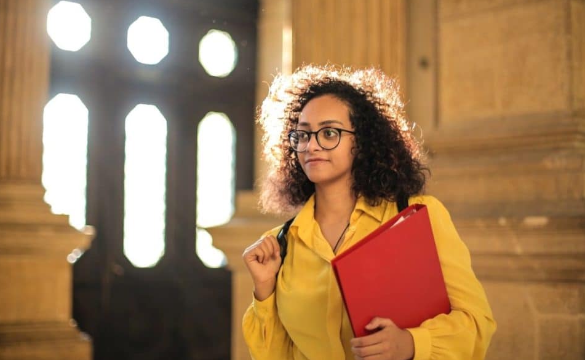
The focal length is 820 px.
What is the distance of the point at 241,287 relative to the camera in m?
5.14

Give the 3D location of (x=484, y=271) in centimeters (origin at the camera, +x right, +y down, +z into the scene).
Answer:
(82, 39, 350)

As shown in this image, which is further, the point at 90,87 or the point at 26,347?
the point at 90,87

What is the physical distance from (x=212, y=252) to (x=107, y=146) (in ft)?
5.59

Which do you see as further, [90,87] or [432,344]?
[90,87]

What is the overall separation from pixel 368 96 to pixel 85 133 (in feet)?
21.8

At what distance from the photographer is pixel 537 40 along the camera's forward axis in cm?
354

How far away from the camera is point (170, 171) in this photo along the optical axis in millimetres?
9108

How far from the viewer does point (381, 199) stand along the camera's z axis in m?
2.24

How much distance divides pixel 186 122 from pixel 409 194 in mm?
7196

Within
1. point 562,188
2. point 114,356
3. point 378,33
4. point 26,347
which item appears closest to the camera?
point 562,188

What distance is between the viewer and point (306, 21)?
4345 millimetres

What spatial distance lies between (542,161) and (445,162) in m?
0.50

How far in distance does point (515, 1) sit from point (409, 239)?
208 cm

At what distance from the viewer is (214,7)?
960 cm

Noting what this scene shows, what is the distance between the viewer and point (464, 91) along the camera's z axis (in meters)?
3.81

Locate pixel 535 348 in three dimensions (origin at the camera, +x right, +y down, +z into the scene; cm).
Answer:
(99, 69, 336)

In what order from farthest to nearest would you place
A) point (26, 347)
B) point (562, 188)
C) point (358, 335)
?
point (26, 347) → point (562, 188) → point (358, 335)

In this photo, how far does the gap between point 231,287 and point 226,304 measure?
25 centimetres

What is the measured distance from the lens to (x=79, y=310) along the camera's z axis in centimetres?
833

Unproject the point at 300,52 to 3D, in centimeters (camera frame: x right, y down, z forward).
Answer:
(4, -68, 437)

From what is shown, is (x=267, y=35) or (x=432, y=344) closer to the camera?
(x=432, y=344)

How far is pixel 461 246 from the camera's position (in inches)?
82.5
